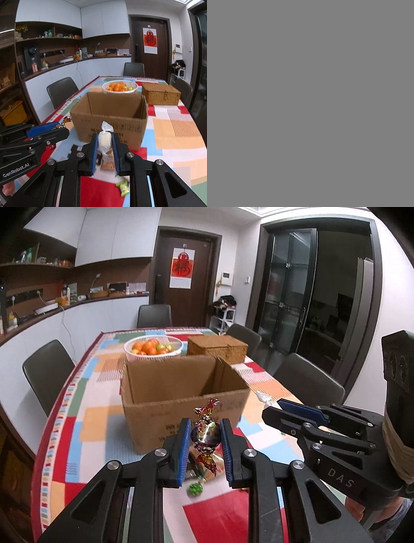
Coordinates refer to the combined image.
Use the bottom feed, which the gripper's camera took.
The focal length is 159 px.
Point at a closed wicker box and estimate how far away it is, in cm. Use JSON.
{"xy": [217, 349], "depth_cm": 63.1}
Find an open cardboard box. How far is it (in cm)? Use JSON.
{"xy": [181, 403], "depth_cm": 24.4}
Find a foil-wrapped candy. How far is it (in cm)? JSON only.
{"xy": [205, 434], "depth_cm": 10.9}
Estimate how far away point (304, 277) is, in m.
1.078
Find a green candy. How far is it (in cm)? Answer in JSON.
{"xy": [195, 489], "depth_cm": 23.4}
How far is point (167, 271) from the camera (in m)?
1.863
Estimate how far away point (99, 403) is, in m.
0.395
